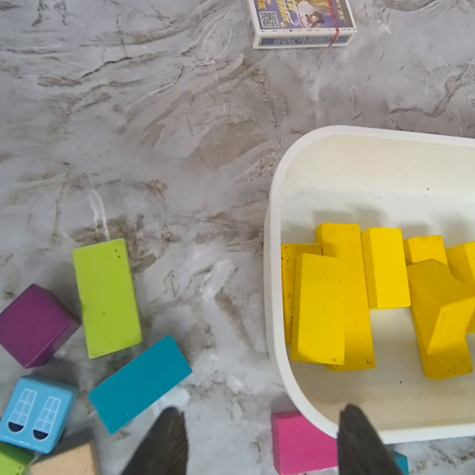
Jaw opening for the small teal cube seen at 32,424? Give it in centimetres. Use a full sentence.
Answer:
Measured across, the small teal cube seen at 32,424 comes to 2.9 cm.
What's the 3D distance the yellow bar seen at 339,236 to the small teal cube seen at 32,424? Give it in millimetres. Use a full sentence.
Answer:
The actual distance between the yellow bar seen at 339,236 and the small teal cube seen at 32,424 is close to 199 mm.
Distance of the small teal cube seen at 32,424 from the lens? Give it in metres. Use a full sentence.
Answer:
In this image, the depth of the small teal cube seen at 32,424 is roughly 0.200 m.
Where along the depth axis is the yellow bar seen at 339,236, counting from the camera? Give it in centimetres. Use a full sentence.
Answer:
The z-distance from the camera to the yellow bar seen at 339,236 is 26.9 cm.
